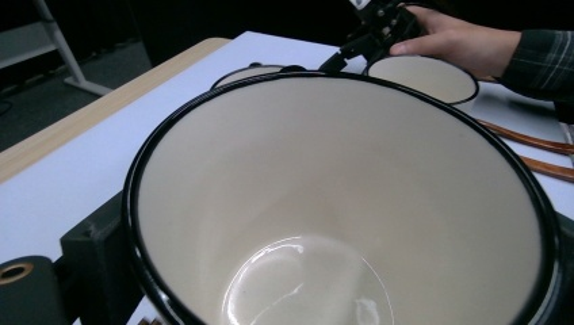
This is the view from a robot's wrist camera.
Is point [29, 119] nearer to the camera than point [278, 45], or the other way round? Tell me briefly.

Looks like point [278, 45].

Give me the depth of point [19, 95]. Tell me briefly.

I'd say 5.8 feet.

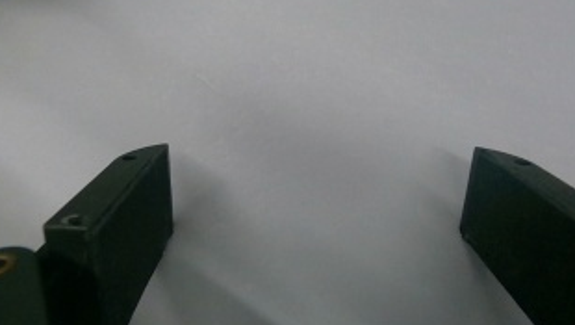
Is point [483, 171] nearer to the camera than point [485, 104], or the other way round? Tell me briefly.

Looks like point [483, 171].

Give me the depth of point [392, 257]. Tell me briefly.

I'd say 0.3 feet.

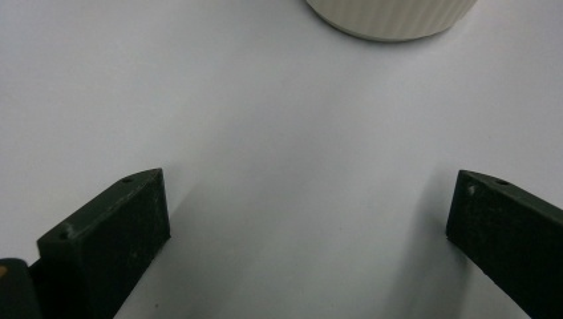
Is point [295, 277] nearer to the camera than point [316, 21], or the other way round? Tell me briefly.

Looks like point [295, 277].

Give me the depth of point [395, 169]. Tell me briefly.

I'd say 0.3 feet.

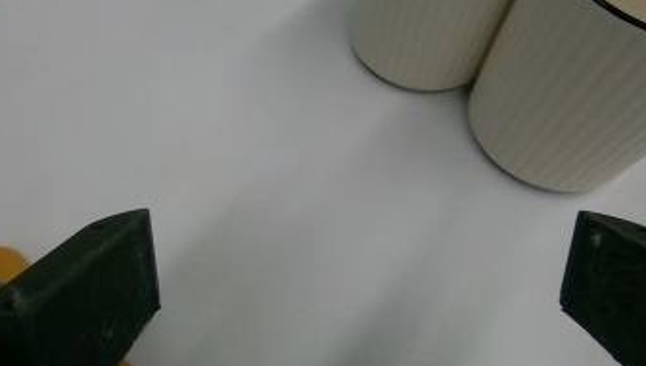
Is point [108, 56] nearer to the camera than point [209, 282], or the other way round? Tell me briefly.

Looks like point [209, 282].

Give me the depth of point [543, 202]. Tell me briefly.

I'd say 0.7 feet.

